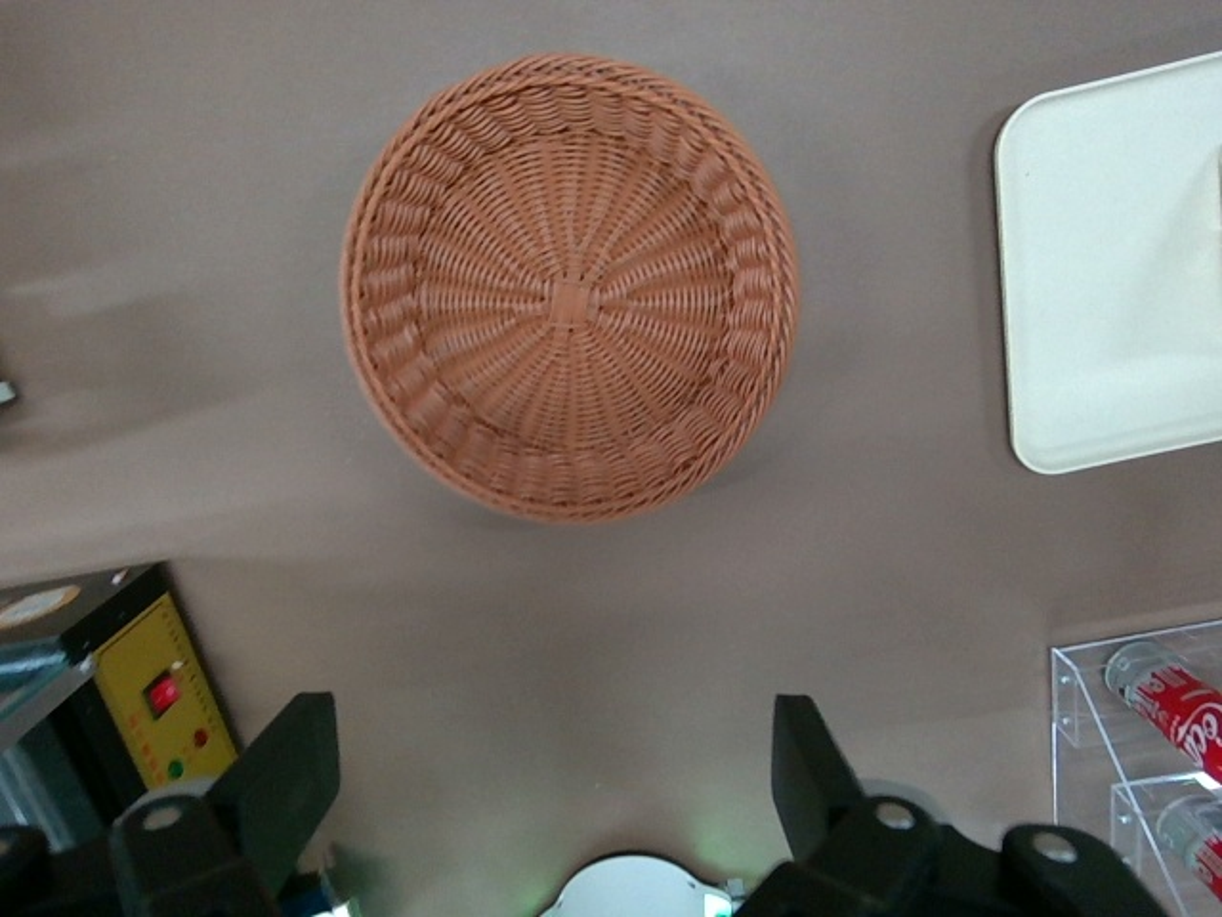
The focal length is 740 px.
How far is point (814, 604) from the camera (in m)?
0.60
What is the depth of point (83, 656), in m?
0.49
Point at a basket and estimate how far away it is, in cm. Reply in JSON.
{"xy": [569, 281], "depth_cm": 50.8}
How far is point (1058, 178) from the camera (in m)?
0.50
